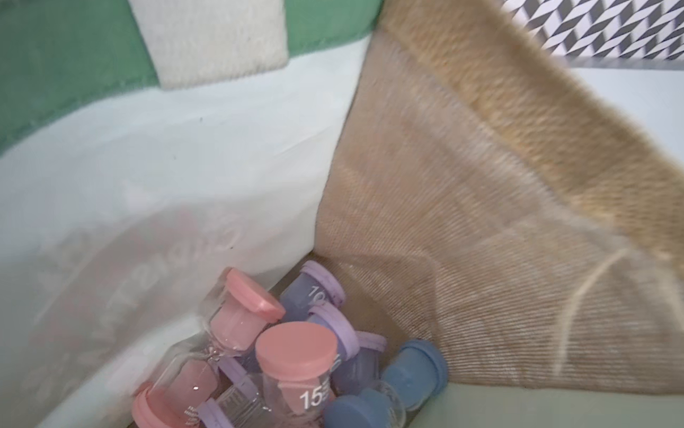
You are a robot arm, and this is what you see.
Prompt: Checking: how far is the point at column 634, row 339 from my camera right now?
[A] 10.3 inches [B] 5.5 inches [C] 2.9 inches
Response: [B] 5.5 inches

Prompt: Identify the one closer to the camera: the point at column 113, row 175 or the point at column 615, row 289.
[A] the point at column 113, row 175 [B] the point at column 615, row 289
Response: [A] the point at column 113, row 175

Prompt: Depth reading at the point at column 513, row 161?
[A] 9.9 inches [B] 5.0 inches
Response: [B] 5.0 inches

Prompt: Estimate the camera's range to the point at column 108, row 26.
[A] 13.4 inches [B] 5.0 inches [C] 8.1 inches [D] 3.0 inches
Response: [D] 3.0 inches

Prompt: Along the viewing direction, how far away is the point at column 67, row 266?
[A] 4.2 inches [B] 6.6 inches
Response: [A] 4.2 inches

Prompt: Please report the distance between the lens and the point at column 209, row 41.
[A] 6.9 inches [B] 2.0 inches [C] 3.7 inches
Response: [C] 3.7 inches

